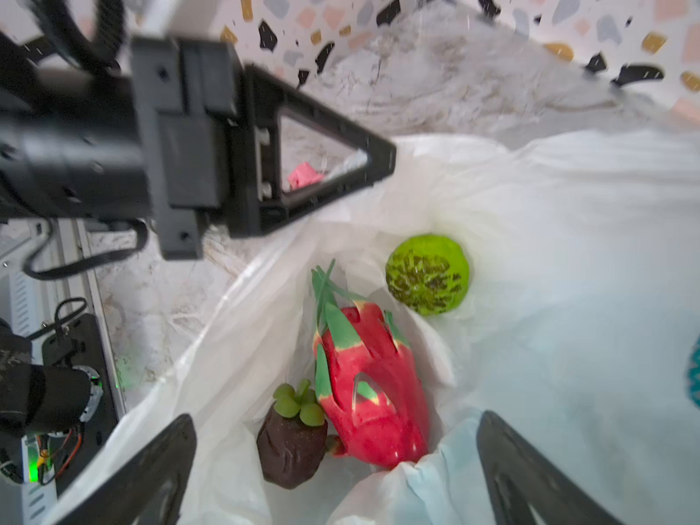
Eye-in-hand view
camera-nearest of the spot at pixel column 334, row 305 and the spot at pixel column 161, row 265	The spot at pixel column 334, row 305
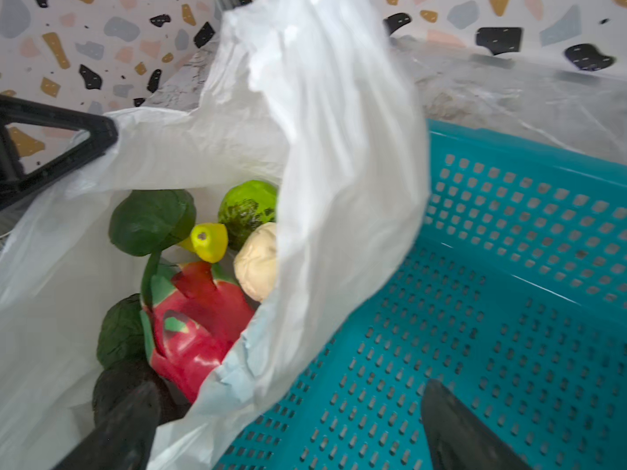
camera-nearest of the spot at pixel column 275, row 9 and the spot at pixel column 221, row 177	The spot at pixel column 275, row 9
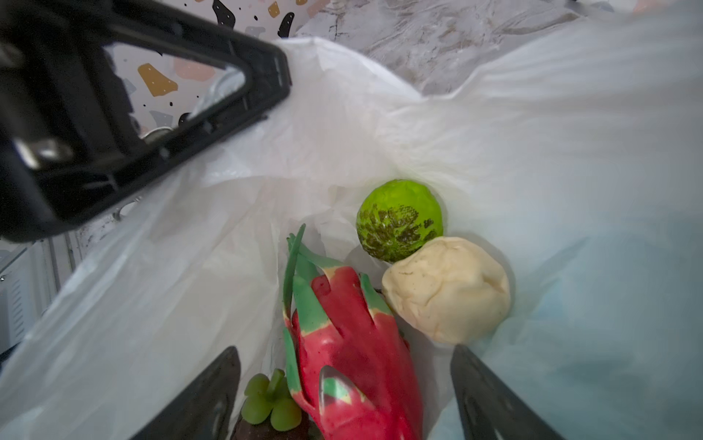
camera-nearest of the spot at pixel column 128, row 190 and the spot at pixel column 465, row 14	The spot at pixel column 128, row 190
